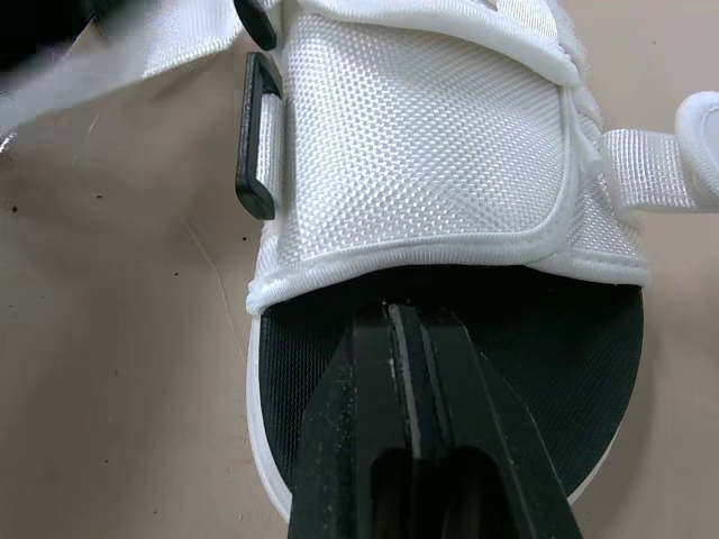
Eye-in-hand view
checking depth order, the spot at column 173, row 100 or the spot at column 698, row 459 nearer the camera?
the spot at column 698, row 459
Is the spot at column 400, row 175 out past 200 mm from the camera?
no
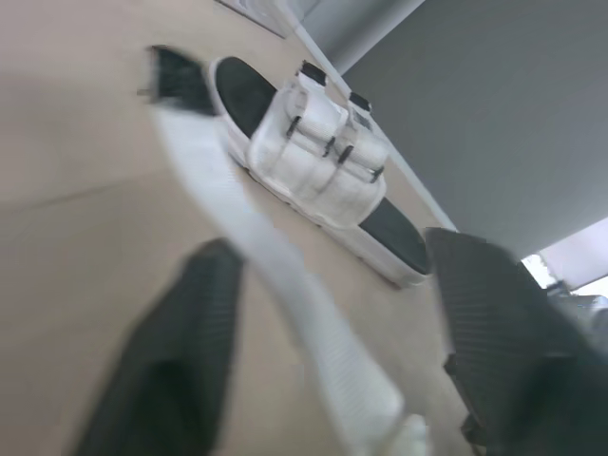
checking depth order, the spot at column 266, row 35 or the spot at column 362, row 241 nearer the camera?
the spot at column 362, row 241
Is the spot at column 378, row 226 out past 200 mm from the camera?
yes
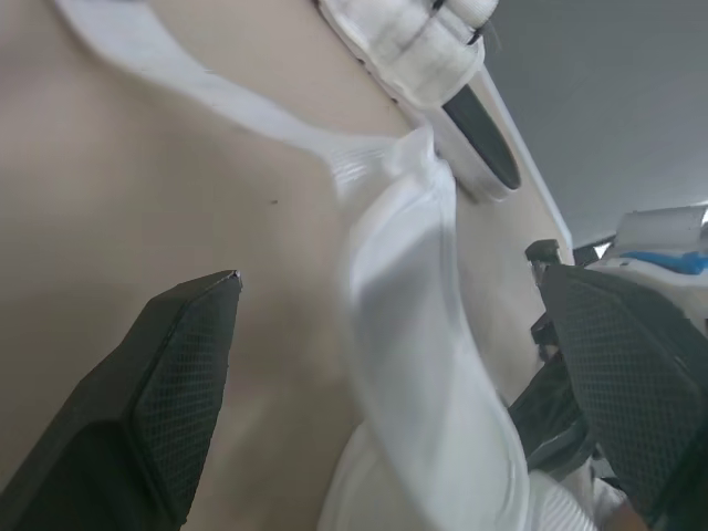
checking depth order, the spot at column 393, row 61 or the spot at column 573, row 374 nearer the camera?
the spot at column 573, row 374
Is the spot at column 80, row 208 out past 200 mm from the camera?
no
